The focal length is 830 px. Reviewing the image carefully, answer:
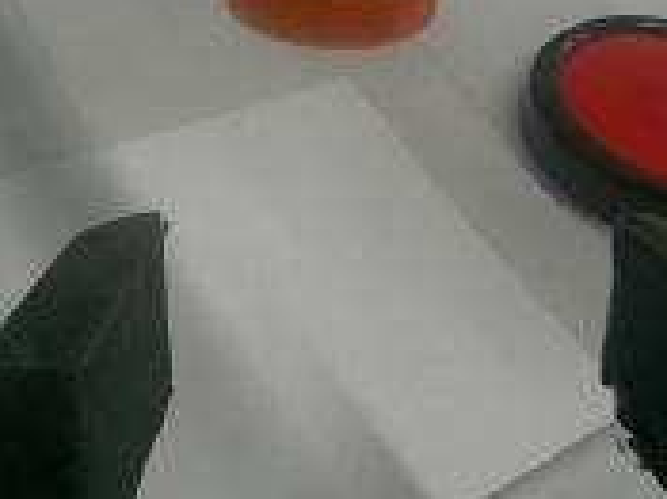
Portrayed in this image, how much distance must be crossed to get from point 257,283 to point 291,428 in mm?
32

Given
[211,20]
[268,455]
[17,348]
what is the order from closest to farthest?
[17,348] < [268,455] < [211,20]

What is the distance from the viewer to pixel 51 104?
0.629 feet

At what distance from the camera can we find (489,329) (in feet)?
0.54

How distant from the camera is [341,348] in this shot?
159 millimetres

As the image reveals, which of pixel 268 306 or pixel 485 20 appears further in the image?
pixel 485 20

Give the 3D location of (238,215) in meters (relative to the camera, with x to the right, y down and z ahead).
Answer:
(-0.020, -0.007, 0.177)

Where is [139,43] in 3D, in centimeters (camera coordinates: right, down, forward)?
(-5.0, -5.2, 20.8)

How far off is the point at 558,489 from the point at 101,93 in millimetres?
133

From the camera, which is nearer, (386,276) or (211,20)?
(386,276)

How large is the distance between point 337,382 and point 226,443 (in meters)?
0.02

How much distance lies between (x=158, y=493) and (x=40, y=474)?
0.07 m

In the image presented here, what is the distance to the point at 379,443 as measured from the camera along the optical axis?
0.15m

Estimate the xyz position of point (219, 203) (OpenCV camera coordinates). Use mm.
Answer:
(-25, -10, 178)

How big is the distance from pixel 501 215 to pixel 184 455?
87 mm

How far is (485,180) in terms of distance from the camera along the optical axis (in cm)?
19.1

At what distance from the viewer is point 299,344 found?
0.16m

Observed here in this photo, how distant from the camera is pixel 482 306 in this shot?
16.8 cm

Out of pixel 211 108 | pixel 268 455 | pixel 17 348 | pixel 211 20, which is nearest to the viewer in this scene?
pixel 17 348

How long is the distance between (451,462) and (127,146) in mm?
98

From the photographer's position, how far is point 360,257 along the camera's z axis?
173 millimetres

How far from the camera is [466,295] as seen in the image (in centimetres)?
17.0

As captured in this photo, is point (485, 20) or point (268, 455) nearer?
point (268, 455)
